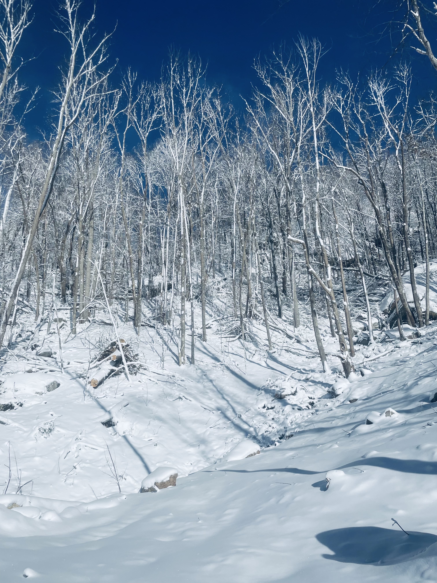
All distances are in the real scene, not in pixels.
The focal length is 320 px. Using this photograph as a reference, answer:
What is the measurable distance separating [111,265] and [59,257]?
16.3 feet

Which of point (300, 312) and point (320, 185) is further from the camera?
point (300, 312)

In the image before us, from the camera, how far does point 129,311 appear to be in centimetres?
2238

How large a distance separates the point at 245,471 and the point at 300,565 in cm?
336

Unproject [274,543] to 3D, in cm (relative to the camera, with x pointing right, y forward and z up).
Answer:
(49, 281, -219)

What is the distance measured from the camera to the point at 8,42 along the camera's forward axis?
7953 millimetres

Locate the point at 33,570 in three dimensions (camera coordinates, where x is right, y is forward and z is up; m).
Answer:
(-1.33, 2.32, -2.00)

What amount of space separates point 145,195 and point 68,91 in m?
8.88

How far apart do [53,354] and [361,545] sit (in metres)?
14.4

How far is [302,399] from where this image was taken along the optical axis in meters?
10.5

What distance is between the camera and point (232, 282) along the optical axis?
2253cm

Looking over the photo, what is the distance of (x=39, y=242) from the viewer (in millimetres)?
19047

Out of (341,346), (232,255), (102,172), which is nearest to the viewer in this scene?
(341,346)

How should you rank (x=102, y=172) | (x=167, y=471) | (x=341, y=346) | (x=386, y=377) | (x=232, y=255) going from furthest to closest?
(x=232, y=255) → (x=102, y=172) → (x=341, y=346) → (x=386, y=377) → (x=167, y=471)

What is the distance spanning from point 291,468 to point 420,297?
50.4ft

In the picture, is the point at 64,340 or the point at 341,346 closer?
the point at 341,346

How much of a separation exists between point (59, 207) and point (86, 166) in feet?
23.9

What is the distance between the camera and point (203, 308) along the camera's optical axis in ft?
56.7

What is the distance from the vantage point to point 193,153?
15.4 meters

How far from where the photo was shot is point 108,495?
7129 mm

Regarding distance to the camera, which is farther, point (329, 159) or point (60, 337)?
point (60, 337)

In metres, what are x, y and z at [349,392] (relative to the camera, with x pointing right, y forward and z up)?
(3.78, 9.30, -2.91)

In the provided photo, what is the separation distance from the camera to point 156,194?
928 inches
